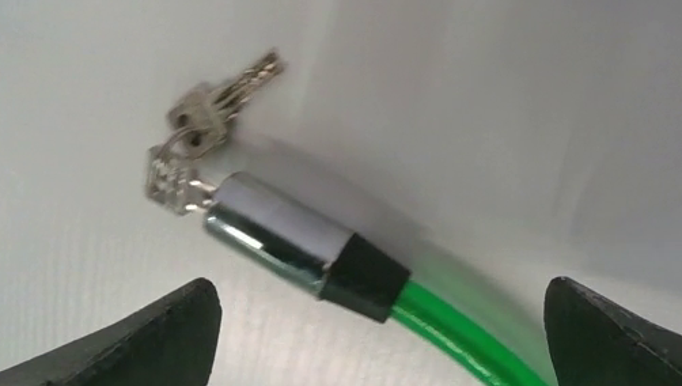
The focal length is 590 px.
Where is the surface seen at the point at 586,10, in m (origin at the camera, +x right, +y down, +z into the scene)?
(0.061, -0.045, 0.142)

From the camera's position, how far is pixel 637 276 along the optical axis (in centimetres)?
14.9

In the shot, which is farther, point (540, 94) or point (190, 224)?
point (190, 224)

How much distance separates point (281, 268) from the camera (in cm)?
16.3

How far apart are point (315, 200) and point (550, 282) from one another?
0.071 m

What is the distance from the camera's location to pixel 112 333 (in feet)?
0.351

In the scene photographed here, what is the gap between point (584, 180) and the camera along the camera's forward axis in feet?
0.489

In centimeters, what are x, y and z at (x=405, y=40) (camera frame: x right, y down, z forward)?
(1.8, -4.1, 15.7)

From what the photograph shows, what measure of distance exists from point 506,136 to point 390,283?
5.0cm

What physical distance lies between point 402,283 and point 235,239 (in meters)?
0.048

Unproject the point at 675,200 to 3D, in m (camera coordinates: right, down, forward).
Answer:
(0.085, 0.002, 0.143)

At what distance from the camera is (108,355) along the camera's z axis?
9.7cm

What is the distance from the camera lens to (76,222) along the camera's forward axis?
204mm

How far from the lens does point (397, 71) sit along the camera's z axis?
0.159 m

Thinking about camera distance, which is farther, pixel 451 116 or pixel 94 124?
pixel 94 124

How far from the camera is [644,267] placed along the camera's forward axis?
0.148m

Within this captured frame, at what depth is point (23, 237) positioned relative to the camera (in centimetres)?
21.3

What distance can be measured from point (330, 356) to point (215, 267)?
47 mm

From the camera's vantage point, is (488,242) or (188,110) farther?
(188,110)

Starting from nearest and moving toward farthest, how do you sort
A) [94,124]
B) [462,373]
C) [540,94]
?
[540,94], [462,373], [94,124]

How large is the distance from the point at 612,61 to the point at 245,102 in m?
0.101

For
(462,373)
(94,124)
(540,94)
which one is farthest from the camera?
(94,124)

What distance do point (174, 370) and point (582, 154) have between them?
0.362ft
